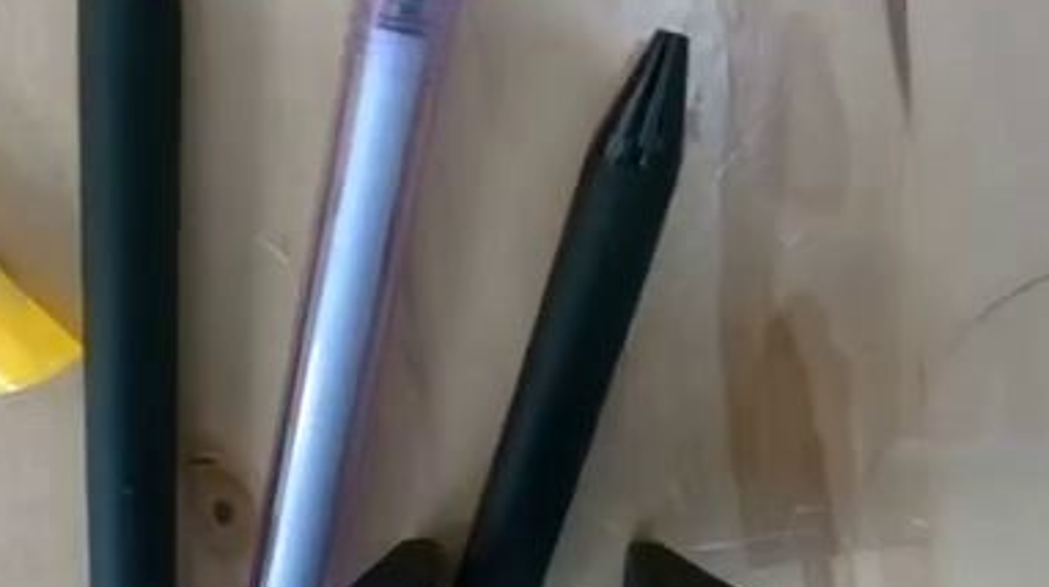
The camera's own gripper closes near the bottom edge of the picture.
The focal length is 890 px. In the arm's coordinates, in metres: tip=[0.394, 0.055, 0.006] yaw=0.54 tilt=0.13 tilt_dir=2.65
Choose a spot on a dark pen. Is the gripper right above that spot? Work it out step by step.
Dark pen: at (561, 374)
Going straight down, the gripper lands at: (534, 580)
Error right in the picture ≈ 0.002 m
Error up in the picture ≈ 0.027 m
Picture right, in the arm's axes = (cos(yaw), sin(yaw)) = (cos(0.54), sin(0.54)) = (0.858, 0.514)
Picture up, in the arm's axes = (-sin(yaw), cos(yaw)) = (-0.514, 0.858)
Move = error right · picture right + error up · picture up = 0.002 · (0.858, 0.514) + 0.027 · (-0.514, 0.858) = (-0.012, 0.024) m
Goal = tip + move = (0.394, 0.055) + (-0.012, 0.024) = (0.382, 0.079) m
Length of the move = √((-0.012)² + 0.024²) = 0.027 m
Lined up (within 0.02 m)? 0.027 ≥ 0.02, so no
